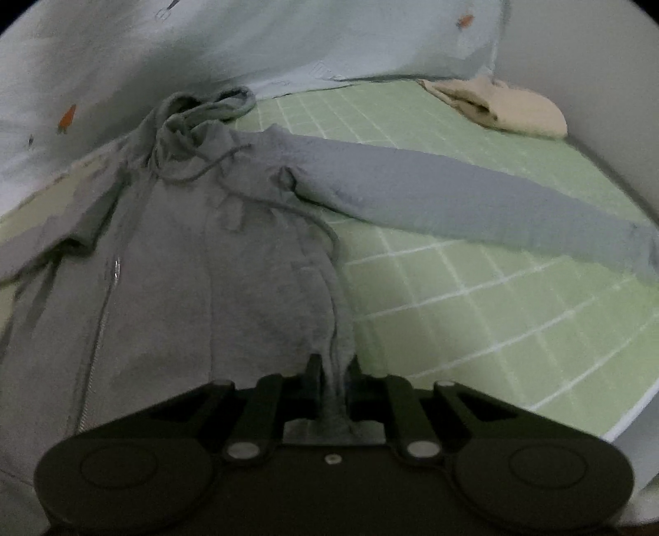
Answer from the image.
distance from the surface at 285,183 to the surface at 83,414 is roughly 9.4 in
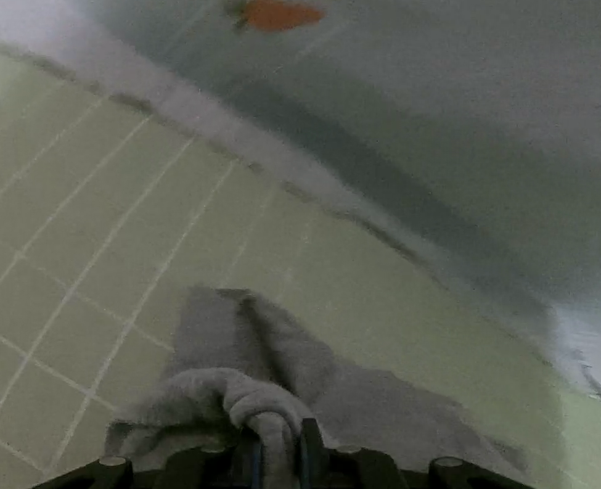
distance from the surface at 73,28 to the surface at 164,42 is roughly 3.2 in
